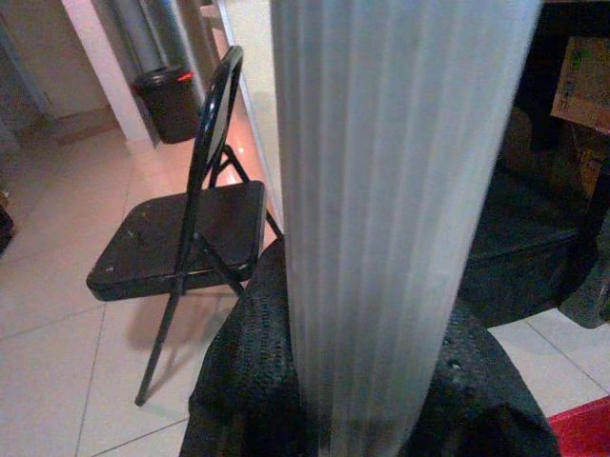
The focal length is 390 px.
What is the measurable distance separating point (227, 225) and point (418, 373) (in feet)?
2.742

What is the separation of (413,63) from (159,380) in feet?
3.636

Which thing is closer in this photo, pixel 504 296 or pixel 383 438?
pixel 383 438

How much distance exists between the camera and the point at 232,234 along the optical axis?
2.742ft

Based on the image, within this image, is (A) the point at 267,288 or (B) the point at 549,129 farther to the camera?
(B) the point at 549,129

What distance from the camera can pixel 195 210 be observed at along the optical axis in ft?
2.246

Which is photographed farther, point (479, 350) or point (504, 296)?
point (504, 296)

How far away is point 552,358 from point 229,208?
0.805 meters

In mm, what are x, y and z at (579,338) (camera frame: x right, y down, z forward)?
(627, 259, 870)

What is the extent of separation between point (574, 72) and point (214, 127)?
2.497 feet

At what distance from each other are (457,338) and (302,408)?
0.028 metres

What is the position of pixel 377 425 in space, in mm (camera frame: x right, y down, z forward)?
(12, 31, 60)

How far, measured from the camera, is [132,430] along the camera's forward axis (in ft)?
2.918

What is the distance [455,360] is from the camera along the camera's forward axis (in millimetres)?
59

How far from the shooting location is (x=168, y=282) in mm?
759

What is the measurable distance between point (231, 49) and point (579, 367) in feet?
3.246

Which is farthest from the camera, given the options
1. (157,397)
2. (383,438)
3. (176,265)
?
(157,397)

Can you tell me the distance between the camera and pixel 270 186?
1.304m

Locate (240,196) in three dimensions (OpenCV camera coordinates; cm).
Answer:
(-15.8, -7.1, 96.4)

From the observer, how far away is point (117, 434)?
890 mm

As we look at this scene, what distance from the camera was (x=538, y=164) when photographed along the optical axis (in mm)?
976

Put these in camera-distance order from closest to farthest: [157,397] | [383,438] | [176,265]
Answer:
1. [383,438]
2. [176,265]
3. [157,397]

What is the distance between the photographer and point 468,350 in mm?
61
